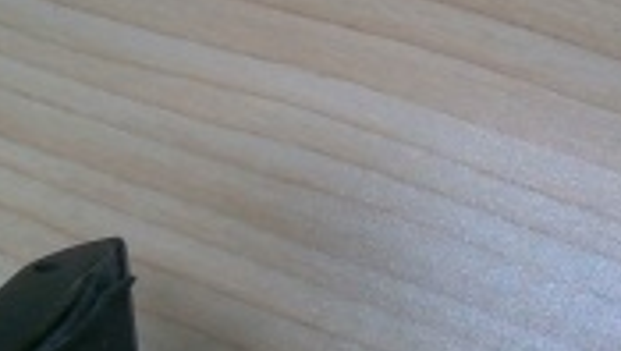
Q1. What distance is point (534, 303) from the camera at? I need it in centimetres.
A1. 10.8

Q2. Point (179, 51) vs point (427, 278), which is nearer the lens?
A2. point (427, 278)

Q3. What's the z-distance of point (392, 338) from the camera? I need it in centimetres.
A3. 10.7

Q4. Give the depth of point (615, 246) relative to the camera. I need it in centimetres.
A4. 11.2

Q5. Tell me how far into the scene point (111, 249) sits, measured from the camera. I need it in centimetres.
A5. 8.8

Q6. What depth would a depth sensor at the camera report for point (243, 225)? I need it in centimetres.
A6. 11.8

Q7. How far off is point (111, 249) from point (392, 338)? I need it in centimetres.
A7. 4.1

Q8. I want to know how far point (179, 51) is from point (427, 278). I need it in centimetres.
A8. 6.0

